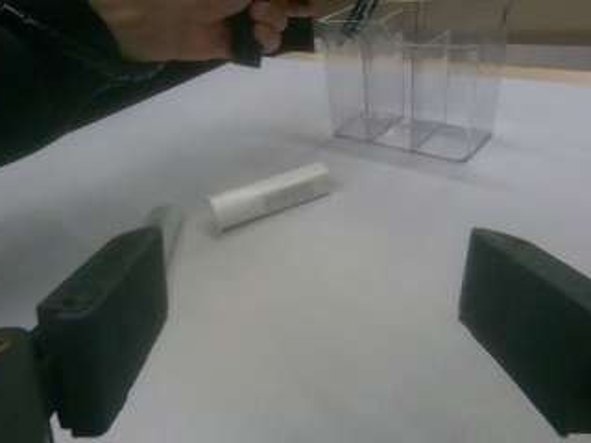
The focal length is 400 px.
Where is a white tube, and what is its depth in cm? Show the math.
Position in the image: (259, 198)
Edges: (214, 214), (330, 176)
Size in the image = √((330 - 214)² + (214 - 176)²) = 122 px
Actual size ≈ 8.8 cm
Distance from the camera = focal length × actual size / size in the image = 400 × 8.8 / 122 = 28.9 cm
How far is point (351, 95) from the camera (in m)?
0.337
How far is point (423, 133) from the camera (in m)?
0.311
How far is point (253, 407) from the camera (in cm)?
17.8
